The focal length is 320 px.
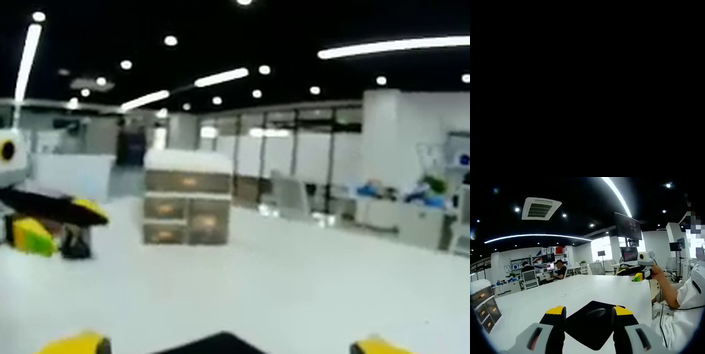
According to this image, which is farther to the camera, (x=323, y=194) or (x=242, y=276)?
(x=323, y=194)

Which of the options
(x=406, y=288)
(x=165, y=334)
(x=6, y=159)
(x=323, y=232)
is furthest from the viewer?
(x=323, y=232)

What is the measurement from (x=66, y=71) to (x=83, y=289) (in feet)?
20.233

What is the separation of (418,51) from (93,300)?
4912mm

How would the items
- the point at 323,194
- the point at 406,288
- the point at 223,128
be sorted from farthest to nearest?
1. the point at 223,128
2. the point at 323,194
3. the point at 406,288

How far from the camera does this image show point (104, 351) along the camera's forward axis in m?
0.094

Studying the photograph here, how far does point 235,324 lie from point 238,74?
17.412ft

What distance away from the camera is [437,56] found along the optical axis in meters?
3.726

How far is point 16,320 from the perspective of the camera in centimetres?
34.3

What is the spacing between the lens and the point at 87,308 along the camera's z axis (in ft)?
1.396

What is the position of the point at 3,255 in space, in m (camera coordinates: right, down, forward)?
(-0.540, 0.174, 0.579)

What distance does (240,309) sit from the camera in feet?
1.580

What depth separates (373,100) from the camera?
5.127m

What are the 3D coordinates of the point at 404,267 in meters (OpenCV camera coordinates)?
(0.437, 0.228, 0.708)

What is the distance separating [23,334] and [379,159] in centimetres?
548.3

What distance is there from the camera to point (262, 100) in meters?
6.275

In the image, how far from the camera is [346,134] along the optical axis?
227.08 inches

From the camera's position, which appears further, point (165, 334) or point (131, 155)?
point (131, 155)

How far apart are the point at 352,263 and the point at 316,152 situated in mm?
5492

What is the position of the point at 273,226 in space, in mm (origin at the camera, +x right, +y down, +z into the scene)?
(140, 184, 1151)

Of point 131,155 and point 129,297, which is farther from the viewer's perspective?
point 131,155

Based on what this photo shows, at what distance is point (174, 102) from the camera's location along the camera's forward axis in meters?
6.368

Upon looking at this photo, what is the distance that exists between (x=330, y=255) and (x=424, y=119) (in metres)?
4.842
